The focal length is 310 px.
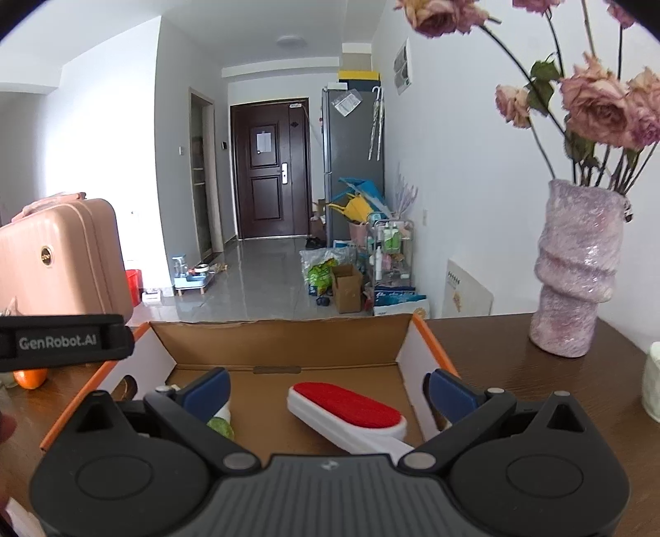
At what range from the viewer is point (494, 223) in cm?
92.1

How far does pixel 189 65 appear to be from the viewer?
2.340 m

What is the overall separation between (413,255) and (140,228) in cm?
229.0

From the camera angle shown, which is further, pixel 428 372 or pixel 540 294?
pixel 540 294

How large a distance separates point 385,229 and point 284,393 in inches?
60.71

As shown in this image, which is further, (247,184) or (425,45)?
(247,184)

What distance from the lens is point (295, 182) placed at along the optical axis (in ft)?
14.160

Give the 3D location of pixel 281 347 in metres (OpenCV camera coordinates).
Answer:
(-0.057, 0.057, 0.352)

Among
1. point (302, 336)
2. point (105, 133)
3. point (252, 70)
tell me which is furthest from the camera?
point (252, 70)

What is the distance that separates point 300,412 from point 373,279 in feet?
5.745

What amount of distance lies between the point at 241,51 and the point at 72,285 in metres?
4.074

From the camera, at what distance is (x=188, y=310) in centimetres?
234.9

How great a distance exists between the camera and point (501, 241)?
0.887 metres

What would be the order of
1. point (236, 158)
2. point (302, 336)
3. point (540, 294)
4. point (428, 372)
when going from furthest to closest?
point (236, 158), point (540, 294), point (302, 336), point (428, 372)

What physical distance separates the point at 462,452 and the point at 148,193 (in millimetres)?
2839

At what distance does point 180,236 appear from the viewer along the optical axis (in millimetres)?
2750

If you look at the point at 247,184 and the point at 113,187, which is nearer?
the point at 113,187

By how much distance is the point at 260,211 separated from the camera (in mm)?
4461

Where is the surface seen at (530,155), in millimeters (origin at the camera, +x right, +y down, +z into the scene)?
(560, -401, 659)

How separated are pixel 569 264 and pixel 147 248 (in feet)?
9.487

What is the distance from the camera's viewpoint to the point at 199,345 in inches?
13.74

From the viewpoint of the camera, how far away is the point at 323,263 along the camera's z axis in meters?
2.521

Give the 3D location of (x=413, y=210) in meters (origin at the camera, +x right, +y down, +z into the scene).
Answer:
(0.525, -0.564, 1.857)
